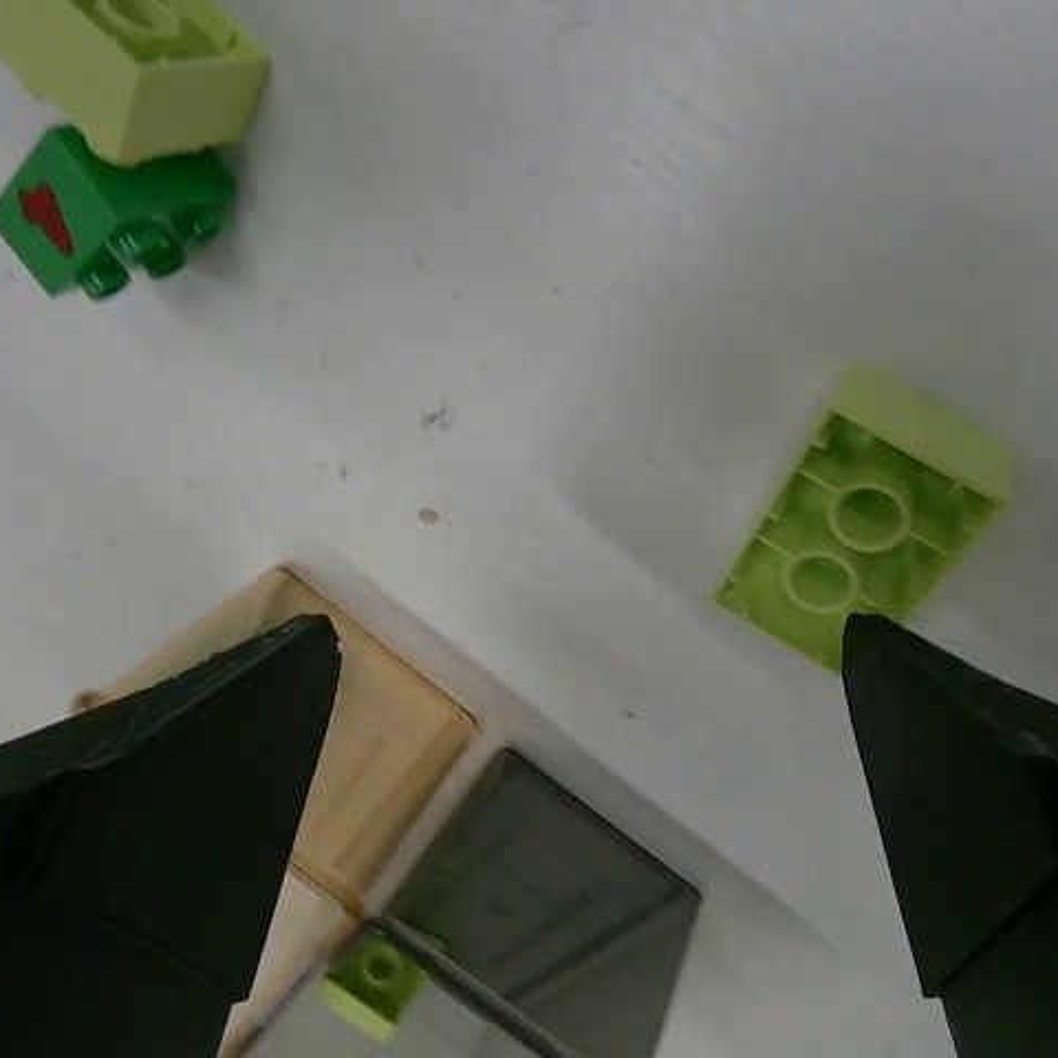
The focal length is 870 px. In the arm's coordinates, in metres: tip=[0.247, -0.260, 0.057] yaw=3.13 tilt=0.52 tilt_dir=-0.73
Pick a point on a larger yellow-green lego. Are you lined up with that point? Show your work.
Larger yellow-green lego: pixel (157, 78)
Where the gripper would land: (669, 519)
Error right in the picture: about -0.083 m
Error up in the picture: about 0.084 m
Picture right, in the arm's axes = (cos(yaw), sin(yaw)) = (cos(3.13), sin(3.13)) = (-1.000, 0.012)
Picture up, in the arm's axes = (-sin(yaw), cos(yaw)) = (-0.012, -1.000)
Move = error right * picture right + error up * picture up = -0.083 * (-1.000, 0.012) + 0.084 * (-0.012, -1.000) = (0.082, -0.085) m
New position = tip + move = (0.247, -0.260) + (0.082, -0.085) = (0.329, -0.345) m
Length of the move = sqrt(0.082^2 + (-0.085)^2) = 0.118 m
Lined up (within 0.02 m)? 0.118 >= 0.02, so no
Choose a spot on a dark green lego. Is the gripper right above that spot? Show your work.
Dark green lego: pixel (78, 219)
Where the gripper would land: (669, 519)
Error right in the picture: about -0.107 m
Error up in the picture: about 0.061 m
Picture right, in the arm's axes = (cos(yaw), sin(yaw)) = (cos(3.13), sin(3.13)) = (-1.000, 0.012)
Picture up, in the arm's axes = (-sin(yaw), cos(yaw)) = (-0.012, -1.000)
Move = error right * picture right + error up * picture up = -0.107 * (-1.000, 0.012) + 0.061 * (-0.012, -1.000) = (0.106, -0.062) m
New position = tip + move = (0.247, -0.260) + (0.106, -0.062) = (0.353, -0.322) m
Length of the move = sqrt(0.106^2 + (-0.062)^2) = 0.123 m
Lined up (within 0.02 m)? 0.123 >= 0.02, so no
